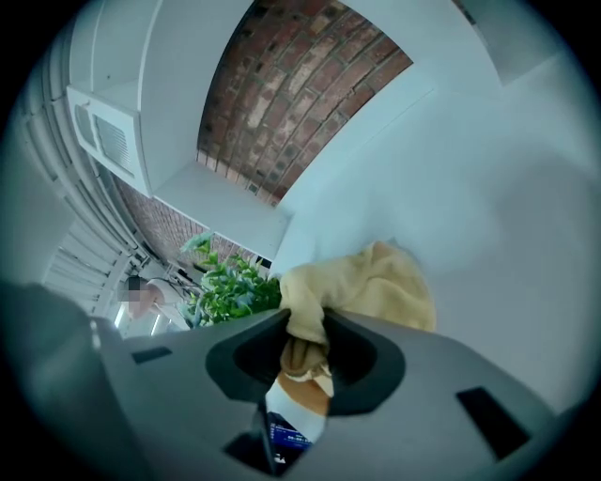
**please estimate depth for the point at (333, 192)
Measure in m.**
0.380 m.

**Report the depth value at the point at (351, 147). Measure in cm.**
36.9 cm.

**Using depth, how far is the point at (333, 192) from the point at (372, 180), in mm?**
138 mm.

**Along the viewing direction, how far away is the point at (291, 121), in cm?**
40.0 cm.

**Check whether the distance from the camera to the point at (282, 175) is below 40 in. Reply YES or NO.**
YES.

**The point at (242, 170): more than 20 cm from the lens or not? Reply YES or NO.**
YES.

